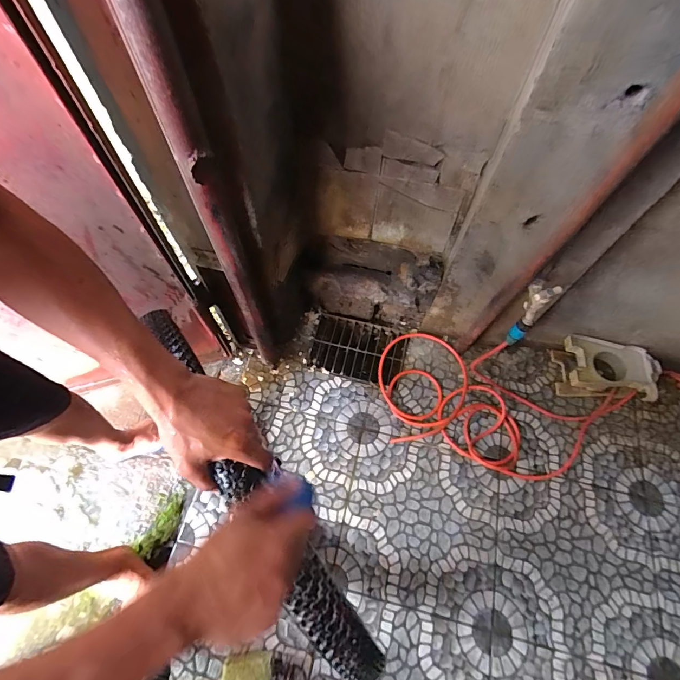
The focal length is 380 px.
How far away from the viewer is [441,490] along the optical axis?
1025 mm

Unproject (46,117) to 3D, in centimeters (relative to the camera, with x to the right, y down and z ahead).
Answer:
(-37.2, -28.2, 47.8)

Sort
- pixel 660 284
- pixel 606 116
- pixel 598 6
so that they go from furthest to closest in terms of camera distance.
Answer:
pixel 660 284
pixel 606 116
pixel 598 6

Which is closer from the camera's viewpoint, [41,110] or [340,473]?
[41,110]

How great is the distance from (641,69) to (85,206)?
2.710ft

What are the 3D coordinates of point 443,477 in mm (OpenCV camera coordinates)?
(287, 382, 1041)

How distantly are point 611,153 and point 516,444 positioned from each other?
775 mm

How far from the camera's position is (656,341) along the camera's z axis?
1054 millimetres

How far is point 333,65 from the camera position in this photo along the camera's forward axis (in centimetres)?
68.3

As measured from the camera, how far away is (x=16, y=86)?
44.1 cm

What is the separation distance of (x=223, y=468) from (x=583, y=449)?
1.079 metres

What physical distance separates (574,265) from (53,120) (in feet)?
3.156

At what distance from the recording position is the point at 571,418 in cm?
111.7

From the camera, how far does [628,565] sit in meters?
0.950

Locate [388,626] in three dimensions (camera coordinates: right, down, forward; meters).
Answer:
(0.114, 0.674, 0.888)

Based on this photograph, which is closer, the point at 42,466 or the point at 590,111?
the point at 590,111

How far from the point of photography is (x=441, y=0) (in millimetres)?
536

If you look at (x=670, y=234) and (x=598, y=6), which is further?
(x=670, y=234)

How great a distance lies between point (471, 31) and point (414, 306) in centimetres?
64.4

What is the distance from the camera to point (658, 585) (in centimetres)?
93.3

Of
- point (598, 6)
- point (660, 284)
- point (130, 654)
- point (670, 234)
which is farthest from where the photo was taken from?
point (660, 284)

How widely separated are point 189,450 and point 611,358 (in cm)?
120.3

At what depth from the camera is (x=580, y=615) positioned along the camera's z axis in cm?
90.6
